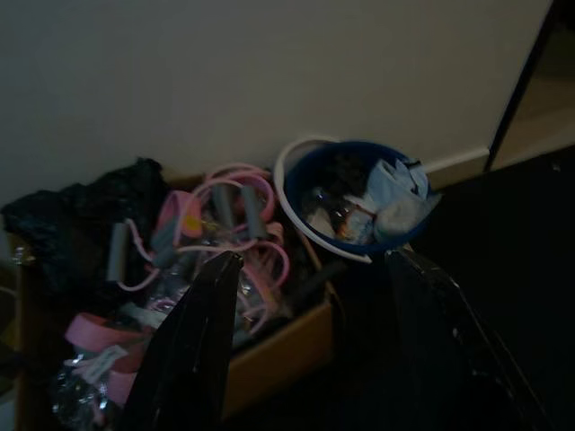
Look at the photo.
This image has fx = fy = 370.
Point (243,228) lies at roughly 0.632 meters from the camera.
Of point (331,143) and point (284,215), the camera is closer to point (284,215).
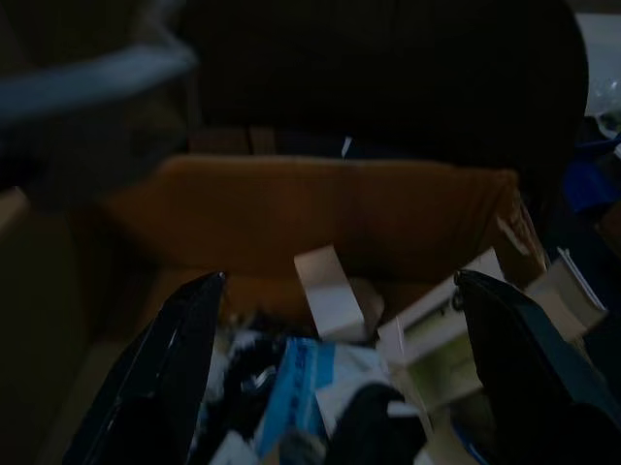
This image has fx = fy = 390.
Point (372,394) lies at roughly 0.307 meters from the camera.
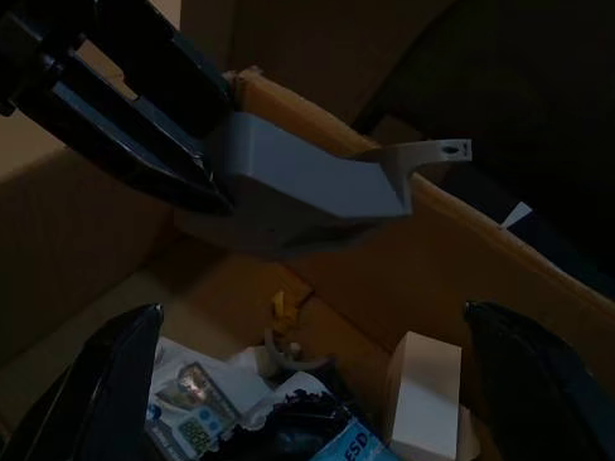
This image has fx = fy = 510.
Point (492,229) lies at roughly 0.319 meters from the camera.
